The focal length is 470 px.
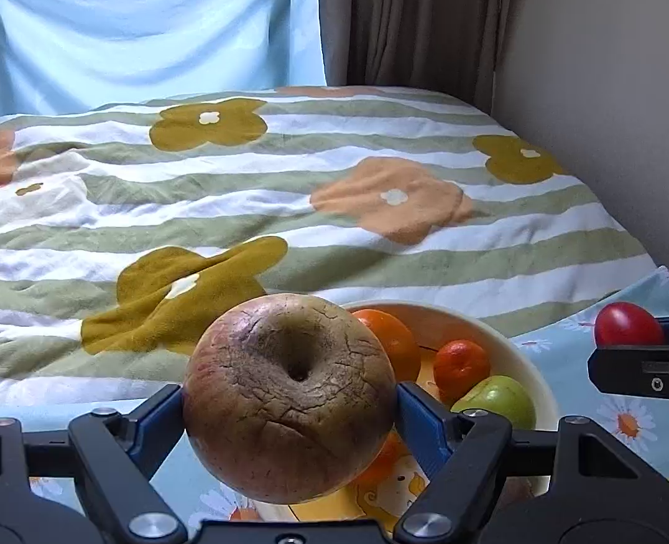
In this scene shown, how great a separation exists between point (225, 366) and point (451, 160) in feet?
3.01

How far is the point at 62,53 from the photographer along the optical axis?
1147 millimetres

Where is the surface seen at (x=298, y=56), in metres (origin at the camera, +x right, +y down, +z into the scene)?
(-0.108, -0.710, 1.412)

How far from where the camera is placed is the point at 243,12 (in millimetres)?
1261

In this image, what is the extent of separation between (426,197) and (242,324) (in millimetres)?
732

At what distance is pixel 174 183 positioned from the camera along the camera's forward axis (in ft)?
2.67

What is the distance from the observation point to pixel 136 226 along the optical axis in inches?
28.71

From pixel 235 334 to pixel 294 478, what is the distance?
0.04 m

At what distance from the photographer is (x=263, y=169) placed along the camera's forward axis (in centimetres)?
86.4

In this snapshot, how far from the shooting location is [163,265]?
2.148 ft

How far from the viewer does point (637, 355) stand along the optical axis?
0.441 ft

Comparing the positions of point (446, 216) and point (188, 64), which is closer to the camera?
point (446, 216)

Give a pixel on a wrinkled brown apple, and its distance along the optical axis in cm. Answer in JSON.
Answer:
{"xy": [289, 396], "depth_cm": 12.1}

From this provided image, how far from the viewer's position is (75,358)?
50.7 cm

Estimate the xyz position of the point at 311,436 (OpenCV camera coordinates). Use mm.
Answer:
(-6, 43, 116)

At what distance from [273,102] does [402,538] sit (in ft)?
3.64

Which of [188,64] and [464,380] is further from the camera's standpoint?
[188,64]
